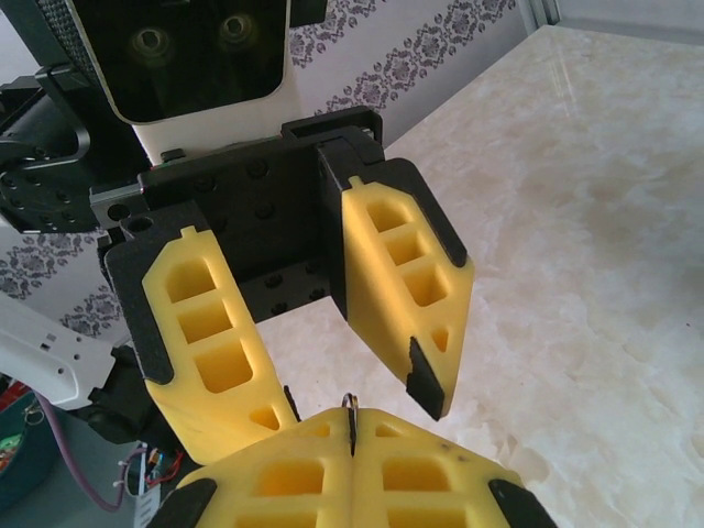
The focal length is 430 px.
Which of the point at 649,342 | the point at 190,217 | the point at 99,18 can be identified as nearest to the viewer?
the point at 99,18

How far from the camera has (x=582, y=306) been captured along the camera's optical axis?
368 mm

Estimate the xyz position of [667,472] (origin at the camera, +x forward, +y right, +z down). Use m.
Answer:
(0.272, 0.200, 0.129)

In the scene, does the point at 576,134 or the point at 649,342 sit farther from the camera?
the point at 576,134

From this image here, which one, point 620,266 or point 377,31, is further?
point 377,31

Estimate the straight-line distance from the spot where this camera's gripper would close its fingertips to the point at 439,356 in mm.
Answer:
27

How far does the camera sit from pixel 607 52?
1.822 feet

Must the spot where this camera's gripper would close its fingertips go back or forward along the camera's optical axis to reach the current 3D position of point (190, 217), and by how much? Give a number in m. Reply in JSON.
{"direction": "forward", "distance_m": 0.022}

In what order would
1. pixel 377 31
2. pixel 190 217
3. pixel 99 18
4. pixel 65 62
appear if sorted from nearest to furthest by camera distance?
1. pixel 99 18
2. pixel 190 217
3. pixel 65 62
4. pixel 377 31

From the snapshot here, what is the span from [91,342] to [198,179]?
0.41 metres

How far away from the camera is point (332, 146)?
0.435 feet

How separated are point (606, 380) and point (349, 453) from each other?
321 mm

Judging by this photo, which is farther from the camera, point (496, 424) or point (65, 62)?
point (496, 424)

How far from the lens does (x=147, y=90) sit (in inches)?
4.33

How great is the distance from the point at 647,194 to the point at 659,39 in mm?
269

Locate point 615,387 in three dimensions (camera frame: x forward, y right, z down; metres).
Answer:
(0.316, 0.194, 0.088)

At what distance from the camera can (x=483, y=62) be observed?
0.74 metres

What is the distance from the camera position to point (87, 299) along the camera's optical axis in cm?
74.3

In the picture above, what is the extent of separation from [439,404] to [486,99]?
0.63 m

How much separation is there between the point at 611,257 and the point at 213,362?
386 mm

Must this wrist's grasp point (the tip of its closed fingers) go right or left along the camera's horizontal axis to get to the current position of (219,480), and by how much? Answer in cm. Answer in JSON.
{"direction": "left", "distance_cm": 2.0}

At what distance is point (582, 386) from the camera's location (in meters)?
0.33

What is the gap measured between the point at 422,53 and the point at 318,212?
652 mm

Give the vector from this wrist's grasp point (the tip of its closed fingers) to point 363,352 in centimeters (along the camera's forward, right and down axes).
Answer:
(37.7, 1.2, 5.6)

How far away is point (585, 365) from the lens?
33.7 cm

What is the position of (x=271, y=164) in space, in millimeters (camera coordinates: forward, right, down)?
(131, -24, -31)

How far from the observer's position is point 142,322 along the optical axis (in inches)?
3.80
